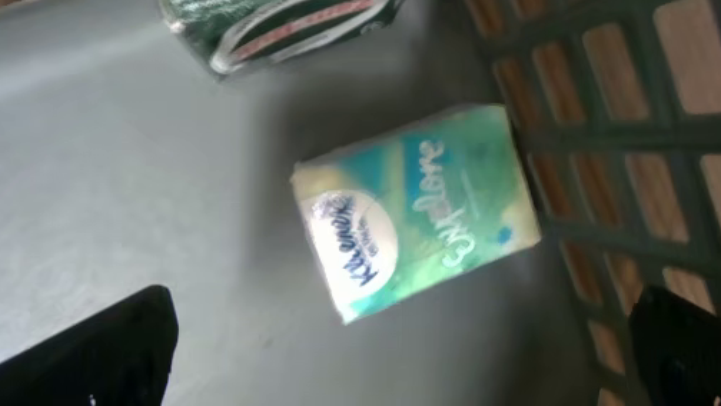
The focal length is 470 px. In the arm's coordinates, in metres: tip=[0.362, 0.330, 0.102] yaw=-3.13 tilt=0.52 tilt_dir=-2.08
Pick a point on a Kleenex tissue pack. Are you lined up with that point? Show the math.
Kleenex tissue pack: pixel (417, 203)
Where the gripper would land: (351, 255)
Offset right in the picture ~ 0.020 m
Offset up in the picture ~ 0.016 m
Picture right, in the arm's axes = (cos(yaw), sin(yaw)) = (cos(-3.13), sin(-3.13)) = (-1.000, -0.012)
Picture up, in the arm's axes = (-sin(yaw), cos(yaw)) = (0.012, -1.000)
Move = offset right * picture right + offset up * picture up = 0.020 * (-1.000, -0.012) + 0.016 * (0.012, -1.000) = (-0.020, -0.016) m
Goal = tip + move = (0.362, 0.330) + (-0.020, -0.016) = (0.342, 0.314) m
Length of the move = sqrt((-0.020)**2 + (-0.016)**2) = 0.026 m
Lined up (within 0.02 m)? 0.026 >= 0.02, so no
